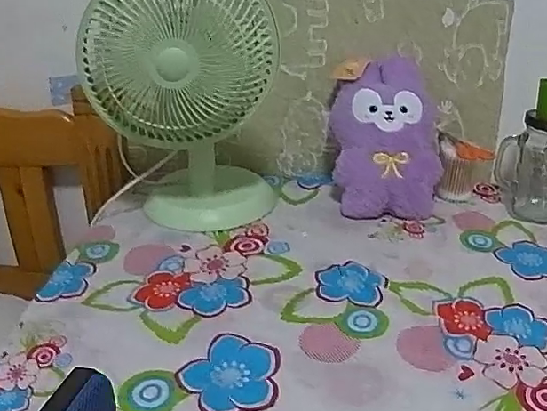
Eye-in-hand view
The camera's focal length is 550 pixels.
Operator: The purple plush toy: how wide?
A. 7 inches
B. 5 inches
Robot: B.
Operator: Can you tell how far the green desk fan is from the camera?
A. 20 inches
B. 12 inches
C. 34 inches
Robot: A.
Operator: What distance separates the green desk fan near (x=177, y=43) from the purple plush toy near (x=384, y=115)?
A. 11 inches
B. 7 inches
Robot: A.
